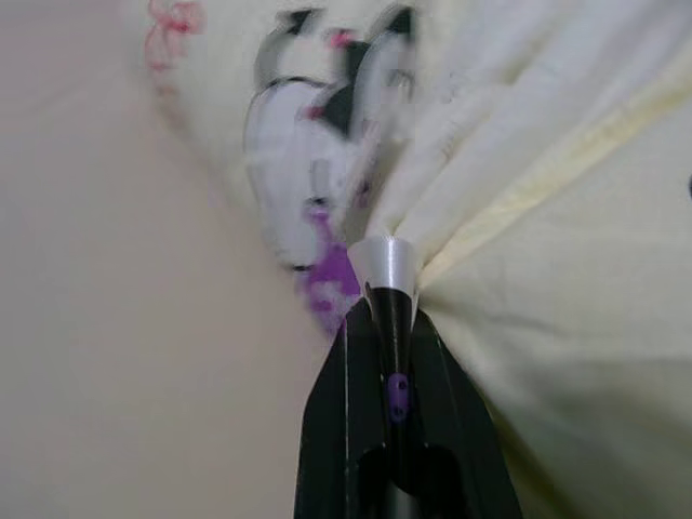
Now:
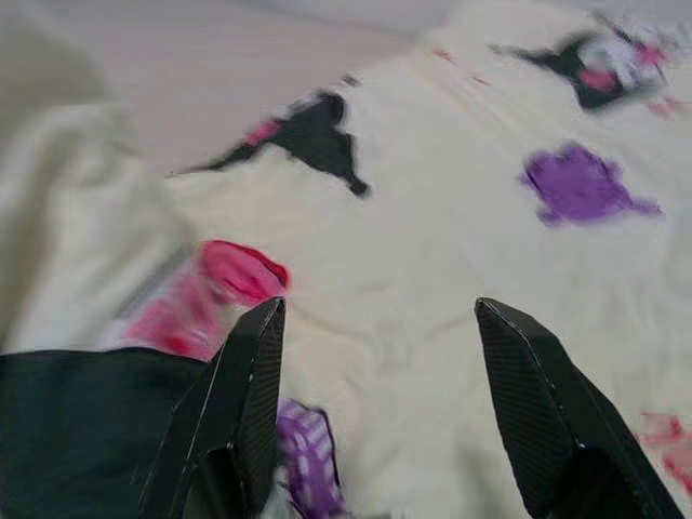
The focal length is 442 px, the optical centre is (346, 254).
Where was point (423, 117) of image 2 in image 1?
out of view
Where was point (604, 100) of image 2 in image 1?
out of view
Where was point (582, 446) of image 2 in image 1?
on the gripper
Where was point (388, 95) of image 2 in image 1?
out of view
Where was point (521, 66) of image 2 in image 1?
out of view
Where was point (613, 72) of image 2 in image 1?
out of view
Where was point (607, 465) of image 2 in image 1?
on the gripper
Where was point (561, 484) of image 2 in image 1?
on the gripper
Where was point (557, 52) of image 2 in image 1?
out of view
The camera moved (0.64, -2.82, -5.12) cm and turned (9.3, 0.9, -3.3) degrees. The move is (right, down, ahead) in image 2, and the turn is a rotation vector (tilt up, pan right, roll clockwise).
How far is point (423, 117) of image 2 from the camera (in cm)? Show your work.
Match in image 1: out of view, so can't triangulate
Estimated depth ~ 48.3 cm
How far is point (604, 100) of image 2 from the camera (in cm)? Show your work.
Match in image 1: out of view, so can't triangulate
Estimated depth ~ 52.1 cm
